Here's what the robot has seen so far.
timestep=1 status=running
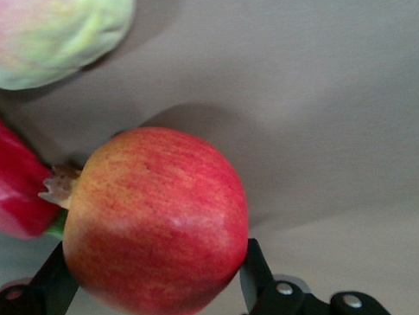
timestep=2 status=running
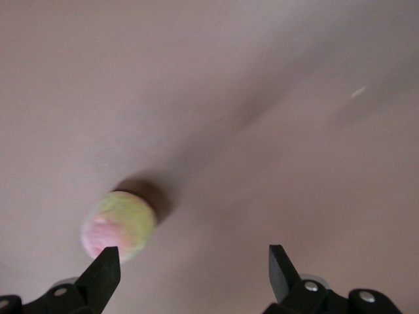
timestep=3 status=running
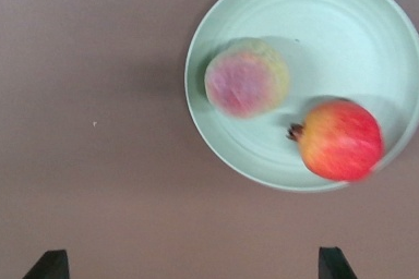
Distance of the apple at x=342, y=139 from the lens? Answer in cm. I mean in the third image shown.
About 36.8 cm.
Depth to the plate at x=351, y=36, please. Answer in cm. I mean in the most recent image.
It's roughly 39.7 cm from the lens.
